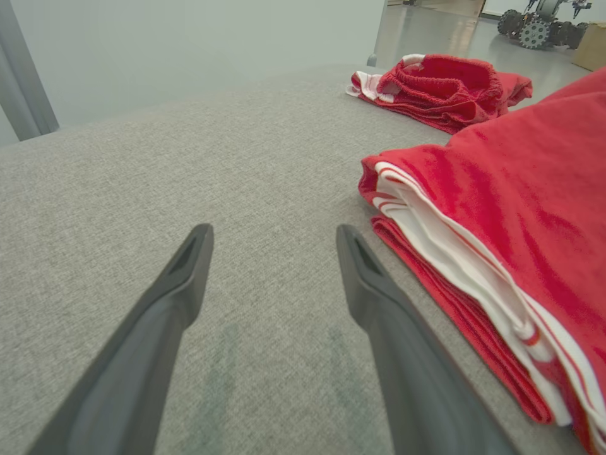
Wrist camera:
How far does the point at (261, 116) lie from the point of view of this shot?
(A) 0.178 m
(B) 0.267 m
B
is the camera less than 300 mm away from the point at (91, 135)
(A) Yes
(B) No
A
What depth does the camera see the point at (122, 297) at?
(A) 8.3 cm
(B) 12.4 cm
B
